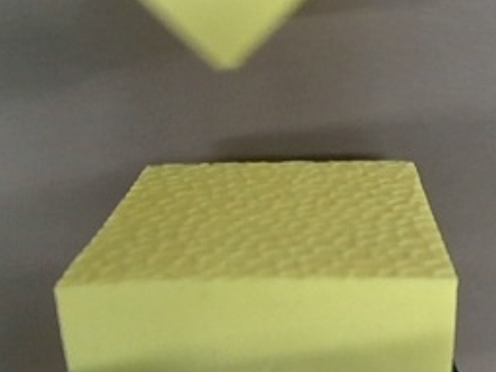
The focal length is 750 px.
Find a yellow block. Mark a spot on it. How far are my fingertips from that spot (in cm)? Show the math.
Where the fingertips would meet: pixel (278, 361), depth: about 16.4 cm
Yellow block: pixel (256, 309), depth: about 11.3 cm
Ahead = object depth - fingertip depth = 11.3 - 16.4 = -5.1 cm
Right of the fingertips: about 0.0 cm
Down from the fingertips: about -2.6 cm
Straight-line distance = sqrt(ahead^2 + right^2 + down^2) = sqrt((-5.1)^2 + 0.0^2 + (-2.6)^2) = 5.7 cm
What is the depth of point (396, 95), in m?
0.18
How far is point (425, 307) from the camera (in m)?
0.11
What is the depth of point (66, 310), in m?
0.11
